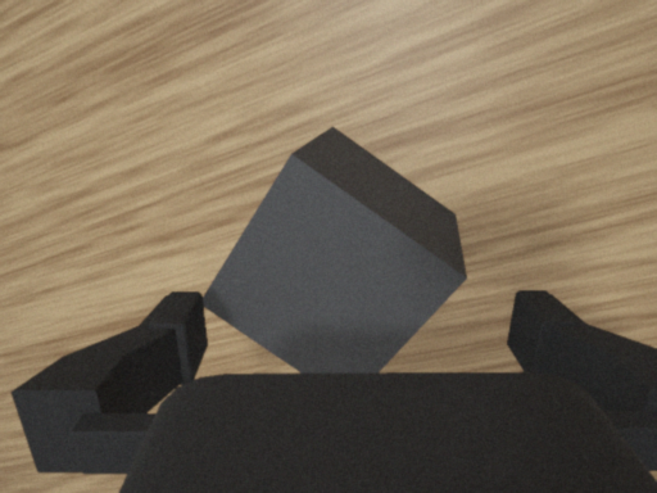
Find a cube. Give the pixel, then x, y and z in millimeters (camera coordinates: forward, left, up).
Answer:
(339, 261), at (136, -3, -4)

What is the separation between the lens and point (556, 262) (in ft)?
0.60

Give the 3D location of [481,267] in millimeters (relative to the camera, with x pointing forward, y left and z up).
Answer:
(191, -64, -9)

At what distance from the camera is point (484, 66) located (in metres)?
0.16

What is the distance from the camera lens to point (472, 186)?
0.591ft

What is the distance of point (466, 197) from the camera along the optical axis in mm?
182

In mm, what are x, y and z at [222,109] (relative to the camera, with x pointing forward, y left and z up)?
(189, 44, 56)

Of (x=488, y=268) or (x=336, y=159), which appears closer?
(x=336, y=159)

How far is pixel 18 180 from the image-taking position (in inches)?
8.73

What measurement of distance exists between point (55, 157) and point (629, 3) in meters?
0.24

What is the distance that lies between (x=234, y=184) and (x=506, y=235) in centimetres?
11.6

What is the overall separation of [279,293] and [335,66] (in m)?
0.09

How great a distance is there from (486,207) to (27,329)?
0.824 feet

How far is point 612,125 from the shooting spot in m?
0.16

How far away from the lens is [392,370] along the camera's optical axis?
0.22 meters

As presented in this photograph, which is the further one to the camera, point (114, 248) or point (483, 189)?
point (114, 248)

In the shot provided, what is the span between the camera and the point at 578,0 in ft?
0.50

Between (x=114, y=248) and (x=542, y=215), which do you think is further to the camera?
(x=114, y=248)
